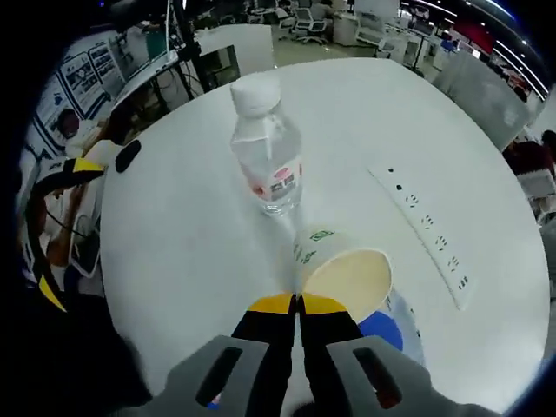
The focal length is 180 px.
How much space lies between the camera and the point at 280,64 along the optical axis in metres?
2.030

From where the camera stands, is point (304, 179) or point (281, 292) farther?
point (304, 179)

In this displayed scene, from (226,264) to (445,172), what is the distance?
446 mm

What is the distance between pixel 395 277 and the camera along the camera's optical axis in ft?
0.700

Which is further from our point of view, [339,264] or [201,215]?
[201,215]

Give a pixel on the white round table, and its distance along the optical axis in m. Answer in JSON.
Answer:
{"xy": [174, 243], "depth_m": 0.244}

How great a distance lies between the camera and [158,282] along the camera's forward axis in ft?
0.715

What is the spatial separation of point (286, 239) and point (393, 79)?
664 millimetres

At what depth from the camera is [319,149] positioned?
305 mm

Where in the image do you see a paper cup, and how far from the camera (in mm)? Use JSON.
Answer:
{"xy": [340, 271], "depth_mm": 119}

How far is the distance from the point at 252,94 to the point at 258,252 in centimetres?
19.1

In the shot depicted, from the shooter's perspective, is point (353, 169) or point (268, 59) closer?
point (353, 169)

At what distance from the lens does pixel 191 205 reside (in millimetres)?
270

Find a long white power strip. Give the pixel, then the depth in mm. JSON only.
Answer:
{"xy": [426, 234], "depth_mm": 234}

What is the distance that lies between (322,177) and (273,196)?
12.1cm

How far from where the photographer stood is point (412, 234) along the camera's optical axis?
23.7 cm

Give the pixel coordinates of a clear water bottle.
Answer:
[267,156]

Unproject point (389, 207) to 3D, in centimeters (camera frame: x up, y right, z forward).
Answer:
(0.7, 15.1, 25.6)

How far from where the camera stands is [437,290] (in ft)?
0.646

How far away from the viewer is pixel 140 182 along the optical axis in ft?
0.989

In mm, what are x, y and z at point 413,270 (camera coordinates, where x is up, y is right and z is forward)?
(-86, 177, 215)
